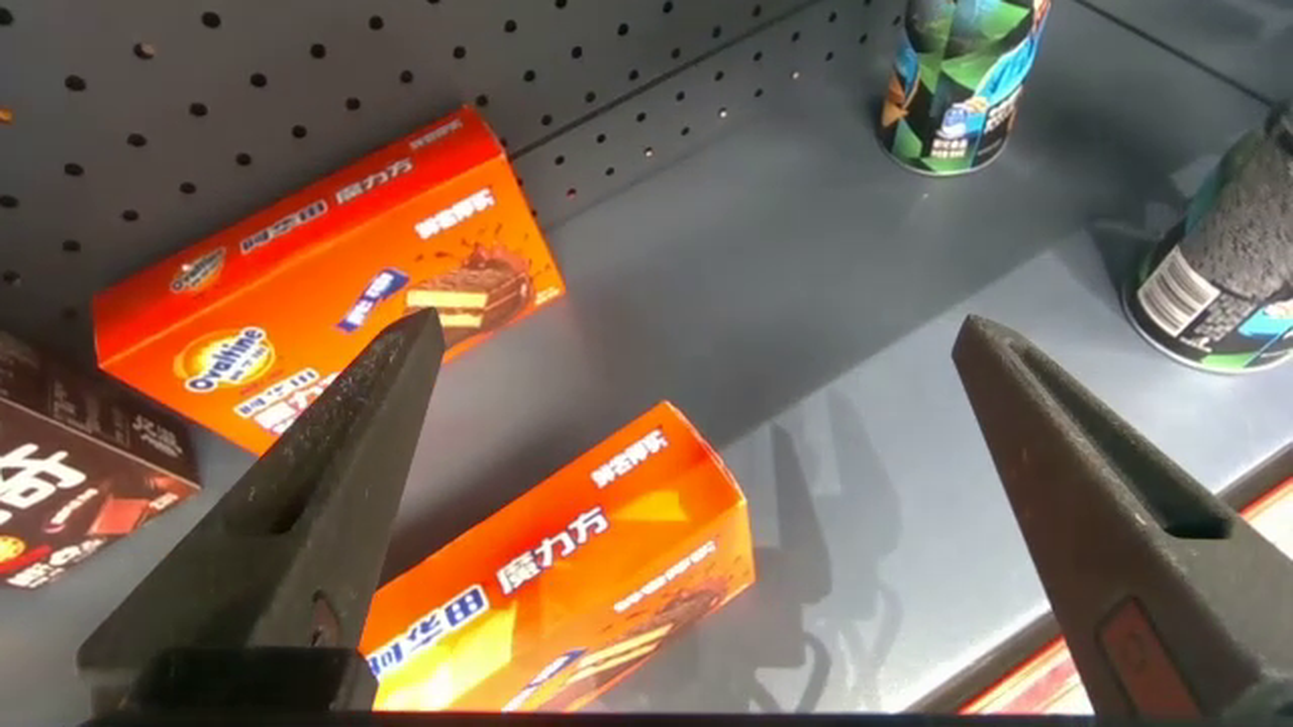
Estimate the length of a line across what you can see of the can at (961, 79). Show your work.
Actual size ≈ 5.8 cm
Edge pixels: (895, 64), (1019, 94)
Size in the image = √((1019 − 895)² + (94 − 64)²) = 128 px
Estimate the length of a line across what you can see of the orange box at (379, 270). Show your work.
Actual size ≈ 16.9 cm
Edge pixels: (143, 390), (524, 198)
Size in the image = √((524 − 143)² + (390 − 198)²) = 427 px
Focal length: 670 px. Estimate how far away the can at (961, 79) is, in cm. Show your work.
Depth = focal length × actual size ÷ size in the image = 670 × 5.8 ÷ 128 = 30.4 cm
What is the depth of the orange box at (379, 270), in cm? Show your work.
Depth = focal length × actual size ÷ size in the image = 670 × 16.9 ÷ 427 = 26.5 cm
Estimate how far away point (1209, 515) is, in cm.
7.7
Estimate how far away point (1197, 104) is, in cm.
35.7
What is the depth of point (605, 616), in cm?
18.3
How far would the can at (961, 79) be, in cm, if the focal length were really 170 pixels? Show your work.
Depth = focal length × actual size ÷ size in the image = 170 × 5.8 ÷ 128 = 7.7 cm
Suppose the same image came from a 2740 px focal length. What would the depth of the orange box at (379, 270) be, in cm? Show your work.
Depth = focal length × actual size ÷ size in the image = 2740 × 16.9 ÷ 427 = 108.4 cm
